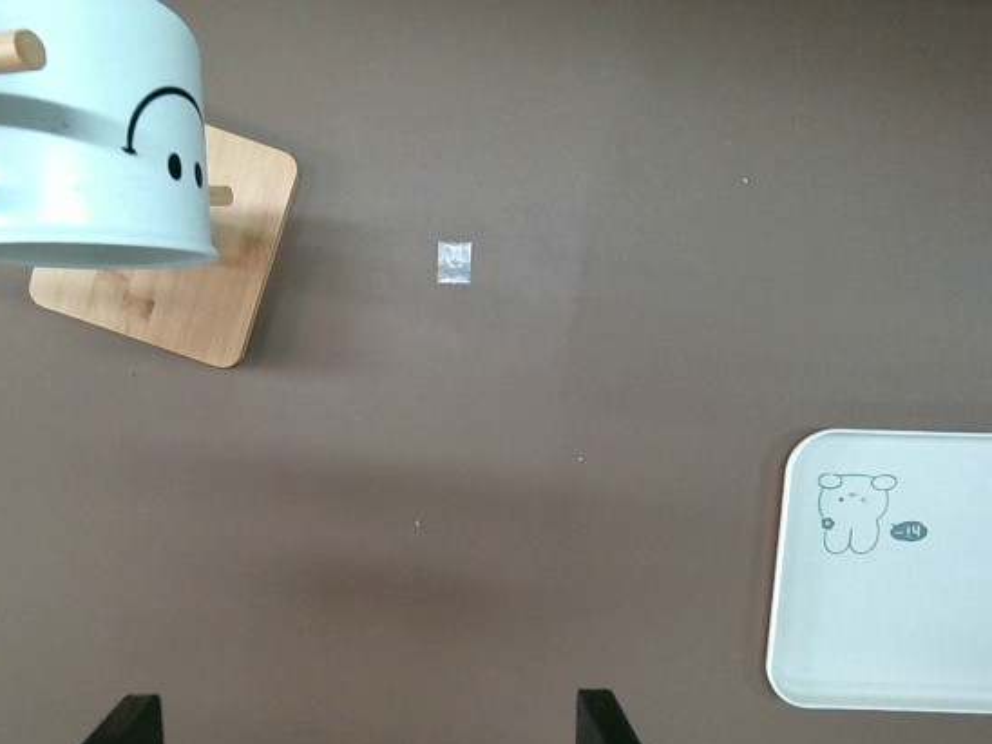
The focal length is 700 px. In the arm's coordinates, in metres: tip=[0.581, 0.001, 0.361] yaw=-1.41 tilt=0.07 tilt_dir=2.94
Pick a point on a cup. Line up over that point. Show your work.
Cup: pixel (80, 136)
Going straight down, the gripper lands at: (416, 452)
Offset right in the picture ≈ -0.098 m
Offset up in the picture ≈ 0.152 m
Picture right, in the arm's axes = (cos(yaw), sin(yaw)) = (cos(-1.41), sin(-1.41)) = (0.160, -0.987)
Picture up, in the arm's axes = (-sin(yaw), cos(yaw)) = (0.987, 0.160)
Move = offset right × picture right + offset up × picture up = -0.098 × (0.160, -0.987) + 0.152 × (0.987, 0.160) = (0.134, 0.121) m
New position = tip + move = (0.581, 0.001) + (0.134, 0.121) = (0.715, 0.122) m
Distance to move = √(0.134² + 0.121²) = 0.181 m
Already lined up (within 0.02 m)? 0.181 ≥ 0.02, so no
